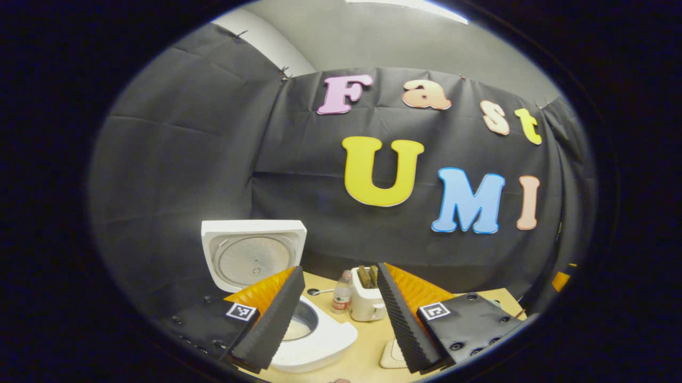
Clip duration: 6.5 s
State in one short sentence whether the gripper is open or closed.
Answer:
The gripper is open.
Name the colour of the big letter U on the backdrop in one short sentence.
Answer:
The letter U is yellow.
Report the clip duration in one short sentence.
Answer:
The clip duration is 6.5 s.
Pick the farther one: the spot at pixel (222, 95) or the dull metal inner lid at pixel (250, 259).
Answer:
the spot at pixel (222, 95)
Depth of the spot at pixel (330, 260) minus depth of the spot at pixel (416, 257)?
Answer:
10.8 cm
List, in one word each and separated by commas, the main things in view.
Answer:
Letters, curtain, gripper, table, cooker, bottle, container
